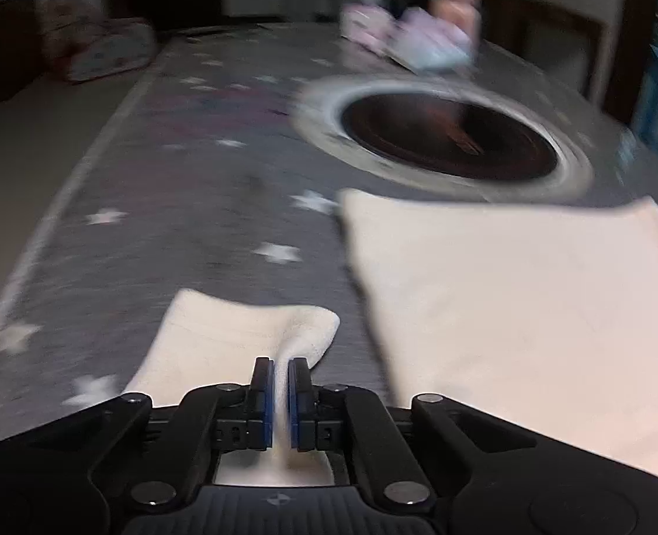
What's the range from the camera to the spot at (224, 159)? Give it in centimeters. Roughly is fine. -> 35
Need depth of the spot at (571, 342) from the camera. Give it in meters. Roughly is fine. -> 0.21
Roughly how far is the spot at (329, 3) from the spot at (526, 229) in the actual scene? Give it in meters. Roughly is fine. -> 4.71
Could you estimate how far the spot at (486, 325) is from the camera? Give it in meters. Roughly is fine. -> 0.22
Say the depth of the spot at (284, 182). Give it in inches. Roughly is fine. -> 13
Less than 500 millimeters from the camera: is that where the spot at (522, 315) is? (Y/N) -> Y
